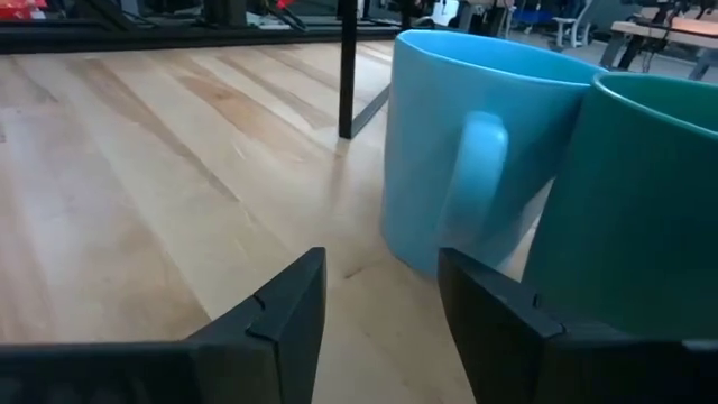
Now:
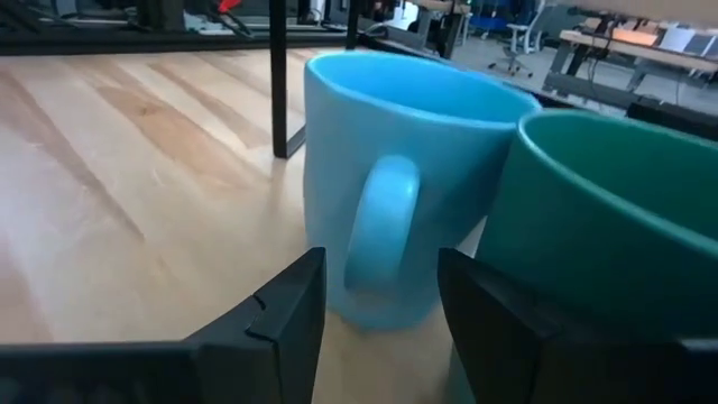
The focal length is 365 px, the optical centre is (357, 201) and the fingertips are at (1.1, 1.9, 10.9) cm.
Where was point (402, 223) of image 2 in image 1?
[496, 168]
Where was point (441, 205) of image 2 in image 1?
[522, 158]
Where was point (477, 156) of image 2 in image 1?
[553, 113]
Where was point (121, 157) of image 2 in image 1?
[207, 134]
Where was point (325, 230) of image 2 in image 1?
[407, 186]
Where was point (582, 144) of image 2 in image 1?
[658, 96]
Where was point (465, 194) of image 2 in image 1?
[543, 146]
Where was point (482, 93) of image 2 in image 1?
[554, 62]
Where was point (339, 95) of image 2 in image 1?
[431, 60]
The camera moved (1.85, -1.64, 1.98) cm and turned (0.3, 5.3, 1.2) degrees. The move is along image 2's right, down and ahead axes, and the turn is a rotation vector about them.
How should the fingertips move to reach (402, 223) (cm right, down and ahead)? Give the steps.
Match in image 1: (496, 168)
Lens distortion: small
With the camera's turn undone = (496, 168) rotated by (-0.3, -5.3, -1.2) degrees = (458, 168)
Shift in x = 458 - 402 = 56 px
Pixels from centre = 458 - 357 = 101 px
Depth = (focal length * move right - pixels from centre * move ahead) / shift = (365 * 1.85 - 101 * 1.98) / 56 = (675.25 - 199.98) / 56 = 475.27 / 56 = 8.5 cm
Right of the camera = (x - centre x) * depth / focal length = (402 - 357) * 8.5 / 365 = 1.0 cm
Down from the camera = (y - centre y) * depth / focal length = (223 - 201) * 8.5 / 365 = 0.5 cm
From the fingertips = (right, down, depth) - fingertips = (1.0, 0.5, 8.5) - (1.1, 1.9, 10.9) = (-0.1, -1.4, -2.4) cm
Between the fingers? no
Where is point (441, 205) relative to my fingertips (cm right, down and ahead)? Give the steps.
Match in image 1: (522, 158)
Lens distortion: small
With the camera's turn undone = (522, 158) rotated by (-0.3, -5.3, -1.2) degrees = (482, 158)
Shift in y = 158 - 205 = -47 px
Pixels from centre = 158 - 201 = -43 px
Depth = (focal length * move down - pixels from centre * move ahead) / shift = (365 * (-1.64) - (-43) * 1.98) / (-47) = (-598.6 - (-85.14)) / (-47) = -513.46 / (-47) = 10.9 cm
Right of the camera = (x - centre x) * depth / focal length = (441 - 357) * 10.9 / 365 = 2.5 cm
Down from the camera = (y - centre y) * depth / focal length = (205 - 201) * 10.9 / 365 = 0.1 cm
From the fingertips = (right, down, depth) - fingertips = (2.5, 0.1, 10.9) - (1.1, 1.9, 10.9) = (1.4, -1.8, 0.0) cm
Between the fingers? maybe
